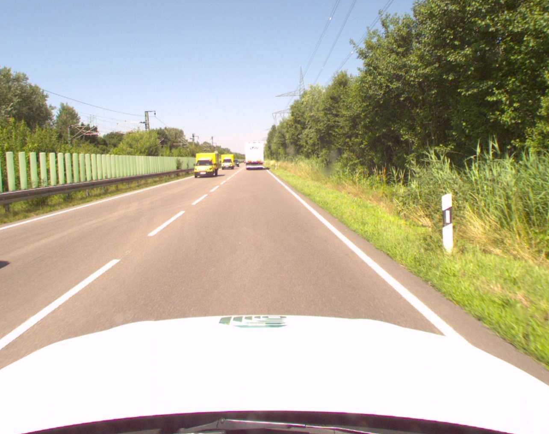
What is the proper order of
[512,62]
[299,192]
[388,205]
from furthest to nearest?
[299,192], [388,205], [512,62]

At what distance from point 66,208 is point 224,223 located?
23.4 feet

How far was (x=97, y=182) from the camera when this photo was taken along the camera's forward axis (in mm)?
18179

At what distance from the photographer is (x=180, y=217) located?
11.2 metres

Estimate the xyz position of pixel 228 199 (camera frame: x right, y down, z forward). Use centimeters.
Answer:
(-186, -71, 1613)

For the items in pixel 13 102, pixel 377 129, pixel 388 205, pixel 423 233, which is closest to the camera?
pixel 423 233

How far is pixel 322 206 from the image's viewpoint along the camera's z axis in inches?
520

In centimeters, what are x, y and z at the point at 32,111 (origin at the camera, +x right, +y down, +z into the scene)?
(-4215, -1781, 6755)

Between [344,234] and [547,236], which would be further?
[344,234]

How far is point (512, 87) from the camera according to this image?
10175 millimetres

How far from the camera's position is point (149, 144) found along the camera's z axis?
38461 mm

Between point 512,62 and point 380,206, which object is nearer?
point 512,62

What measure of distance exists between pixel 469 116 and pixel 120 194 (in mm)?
14999

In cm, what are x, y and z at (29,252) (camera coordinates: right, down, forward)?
(-424, 60, 703)

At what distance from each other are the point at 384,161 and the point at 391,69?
20.2 ft

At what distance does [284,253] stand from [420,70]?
1005 centimetres

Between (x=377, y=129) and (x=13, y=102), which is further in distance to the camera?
(x=13, y=102)

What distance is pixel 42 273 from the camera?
574cm

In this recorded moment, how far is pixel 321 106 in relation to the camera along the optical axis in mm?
30640

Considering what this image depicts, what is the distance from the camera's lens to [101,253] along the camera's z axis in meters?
6.96

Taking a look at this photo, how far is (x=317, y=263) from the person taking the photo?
20.9 feet

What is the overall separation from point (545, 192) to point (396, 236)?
8.09 ft

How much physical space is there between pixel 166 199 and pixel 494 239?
12.3 m
